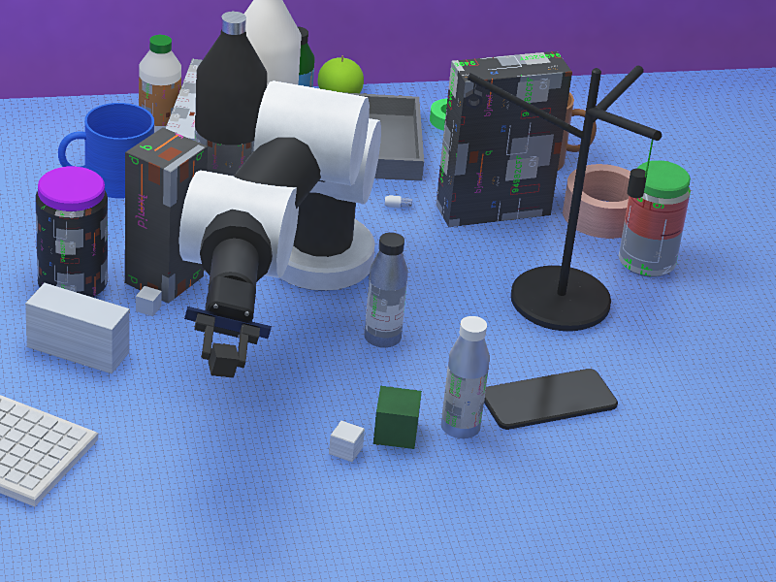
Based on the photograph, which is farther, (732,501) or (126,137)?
(126,137)

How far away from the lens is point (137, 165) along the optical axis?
248.2 centimetres

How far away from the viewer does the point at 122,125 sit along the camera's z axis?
109.60 inches

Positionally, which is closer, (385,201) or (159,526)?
(159,526)

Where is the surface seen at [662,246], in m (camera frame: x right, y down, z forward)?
(0.351, -0.057, 2.663)

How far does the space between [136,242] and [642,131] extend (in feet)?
2.091

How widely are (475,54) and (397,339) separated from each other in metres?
0.753

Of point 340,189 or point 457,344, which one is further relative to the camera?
point 340,189

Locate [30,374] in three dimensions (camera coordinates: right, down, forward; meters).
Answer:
(-0.419, 0.098, 2.439)

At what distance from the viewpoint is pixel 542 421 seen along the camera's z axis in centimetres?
243.7

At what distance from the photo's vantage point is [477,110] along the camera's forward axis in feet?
8.703

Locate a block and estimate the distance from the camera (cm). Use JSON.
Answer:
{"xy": [397, 417], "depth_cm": 236.0}

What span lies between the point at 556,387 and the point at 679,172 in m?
0.357

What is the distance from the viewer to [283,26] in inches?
103.48

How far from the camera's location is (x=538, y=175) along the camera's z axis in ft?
9.011

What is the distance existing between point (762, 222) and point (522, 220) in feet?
1.089

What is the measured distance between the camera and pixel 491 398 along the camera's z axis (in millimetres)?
2458

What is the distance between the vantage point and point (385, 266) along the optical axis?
97.22 inches
